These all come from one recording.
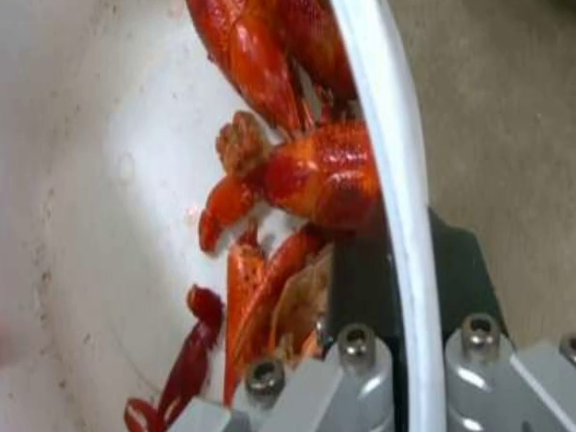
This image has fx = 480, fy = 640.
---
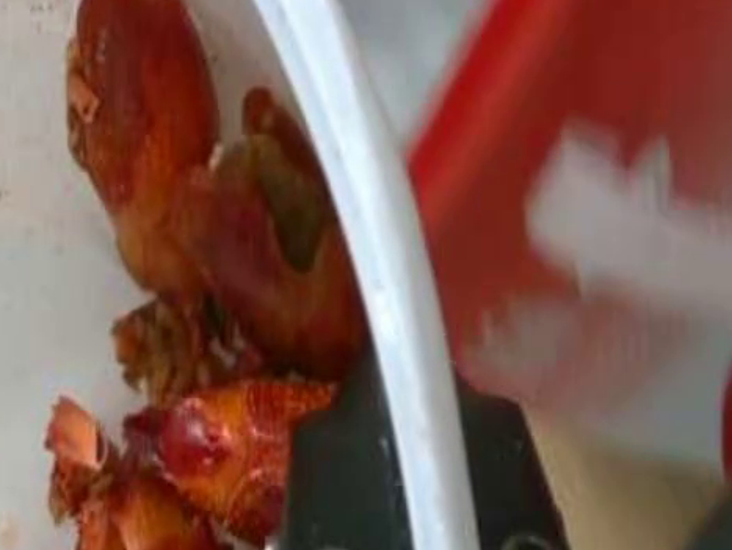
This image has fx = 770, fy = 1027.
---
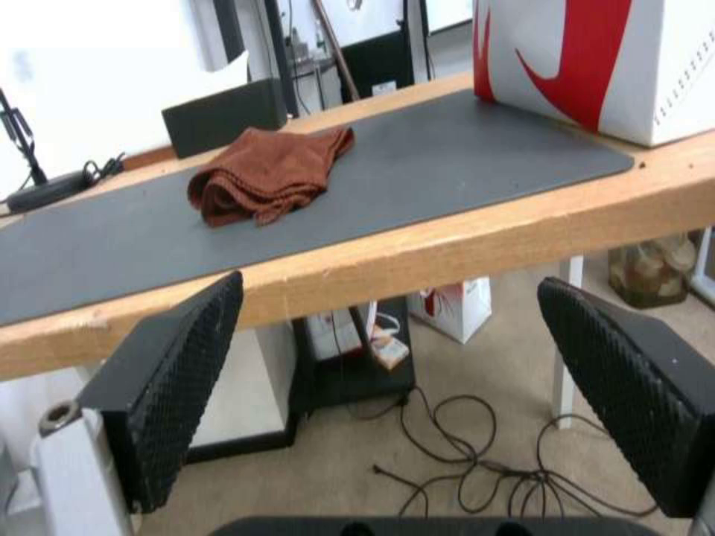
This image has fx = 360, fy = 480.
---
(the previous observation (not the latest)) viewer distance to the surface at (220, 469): 149mm
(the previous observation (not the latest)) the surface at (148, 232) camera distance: 164mm
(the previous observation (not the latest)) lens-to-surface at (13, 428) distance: 186mm
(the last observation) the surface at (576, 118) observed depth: 349mm
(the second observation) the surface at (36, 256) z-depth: 186mm
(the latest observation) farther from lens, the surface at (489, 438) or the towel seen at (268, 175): the surface at (489, 438)
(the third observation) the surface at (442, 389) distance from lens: 1273mm
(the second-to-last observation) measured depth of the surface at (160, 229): 164mm
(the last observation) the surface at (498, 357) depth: 1312mm
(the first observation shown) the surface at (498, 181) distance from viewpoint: 722mm
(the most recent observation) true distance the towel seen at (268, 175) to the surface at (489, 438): 987mm
